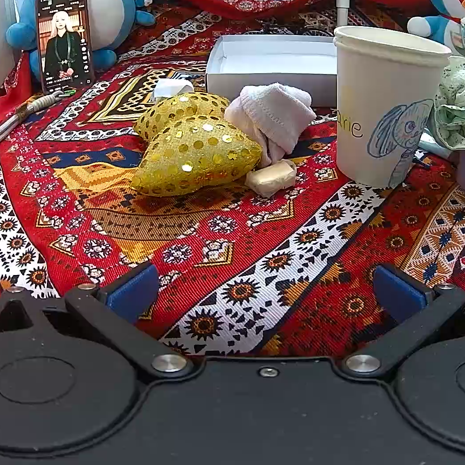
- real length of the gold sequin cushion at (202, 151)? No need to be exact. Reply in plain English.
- I'd say 7 centimetres.
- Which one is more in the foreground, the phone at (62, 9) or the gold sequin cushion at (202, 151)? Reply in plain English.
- The gold sequin cushion, it seems.
